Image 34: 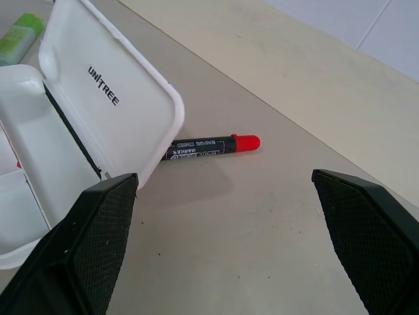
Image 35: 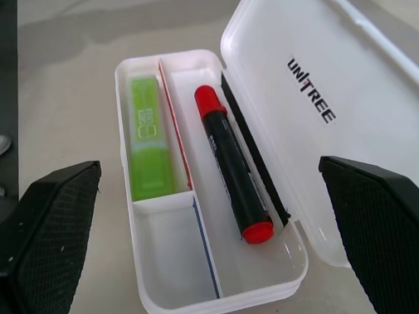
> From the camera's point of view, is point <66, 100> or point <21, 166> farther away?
Point <66, 100>.
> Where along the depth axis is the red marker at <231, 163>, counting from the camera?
20.5 centimetres.
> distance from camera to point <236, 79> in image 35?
25.7 centimetres.
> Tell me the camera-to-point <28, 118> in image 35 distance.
25.0 centimetres.
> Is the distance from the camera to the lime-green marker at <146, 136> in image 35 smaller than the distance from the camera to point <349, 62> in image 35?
No.
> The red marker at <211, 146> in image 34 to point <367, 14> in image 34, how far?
56.2 centimetres.
